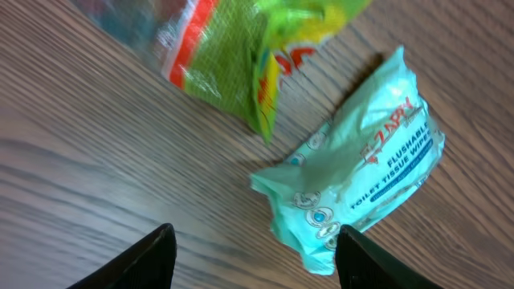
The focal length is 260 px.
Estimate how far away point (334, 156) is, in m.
0.14
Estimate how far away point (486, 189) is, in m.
0.19
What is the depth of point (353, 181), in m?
0.13
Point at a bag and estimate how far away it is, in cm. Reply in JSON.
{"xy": [356, 171], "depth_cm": 12.8}
